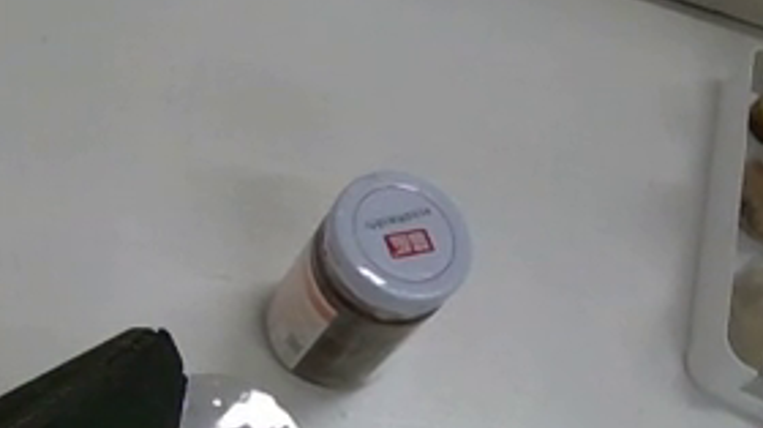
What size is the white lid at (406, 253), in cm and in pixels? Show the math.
Physical size: about 6.0 cm
Edges: (343, 190), (449, 296)
Apparent size = sqrt((449 - 343)^2 + (296 - 190)^2) = 150 px
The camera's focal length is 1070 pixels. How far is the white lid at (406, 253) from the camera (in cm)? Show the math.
Depth = focal length * physical size / apparent size = 1070 * 6.0 / 150 = 42.8 cm
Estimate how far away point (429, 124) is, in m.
0.596
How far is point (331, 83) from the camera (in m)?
0.577
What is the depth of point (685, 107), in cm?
71.2
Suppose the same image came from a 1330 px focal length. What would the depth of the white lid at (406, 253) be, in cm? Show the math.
Depth = focal length * physical size / apparent size = 1330 * 6.0 / 150 = 53.2 cm
